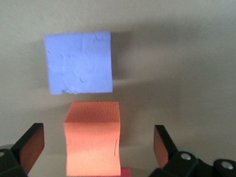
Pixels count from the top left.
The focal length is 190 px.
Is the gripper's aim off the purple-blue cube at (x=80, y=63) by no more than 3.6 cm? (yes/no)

no

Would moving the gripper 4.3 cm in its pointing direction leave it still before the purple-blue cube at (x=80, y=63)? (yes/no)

no

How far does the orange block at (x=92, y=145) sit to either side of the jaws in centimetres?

left: 0.8 cm

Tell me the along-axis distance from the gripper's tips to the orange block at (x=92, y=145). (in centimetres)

2.6 cm

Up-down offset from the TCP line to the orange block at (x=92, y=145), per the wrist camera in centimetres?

down: 2.3 cm

